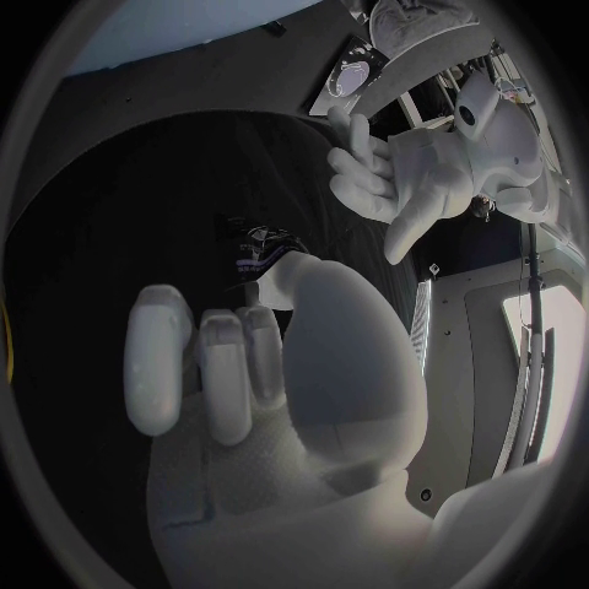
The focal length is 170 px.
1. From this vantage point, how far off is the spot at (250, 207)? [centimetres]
57cm
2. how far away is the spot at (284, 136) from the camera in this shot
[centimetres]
72cm
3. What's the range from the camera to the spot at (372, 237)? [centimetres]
122cm
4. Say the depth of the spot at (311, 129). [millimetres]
875mm
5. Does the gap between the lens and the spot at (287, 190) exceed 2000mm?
Nope
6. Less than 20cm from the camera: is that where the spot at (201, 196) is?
Nope
